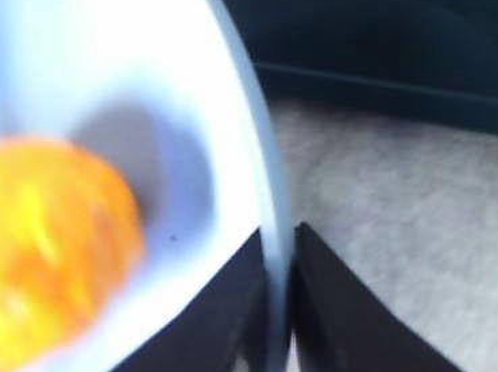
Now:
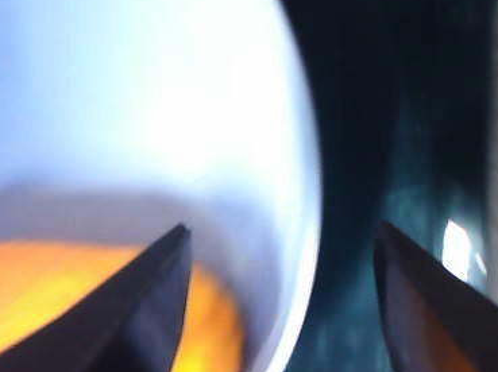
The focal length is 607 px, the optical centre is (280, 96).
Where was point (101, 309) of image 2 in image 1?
on the gripper
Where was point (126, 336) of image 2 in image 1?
on the gripper
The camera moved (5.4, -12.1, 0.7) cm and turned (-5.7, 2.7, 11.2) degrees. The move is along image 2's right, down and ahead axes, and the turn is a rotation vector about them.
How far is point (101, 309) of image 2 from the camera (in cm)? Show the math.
In image 1: it moves with the camera, so can't triangulate
Depth by eye ≈ 8.6 cm
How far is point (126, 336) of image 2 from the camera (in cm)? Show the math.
In image 1: it moves with the camera, so can't triangulate
Depth by eye ≈ 8.4 cm
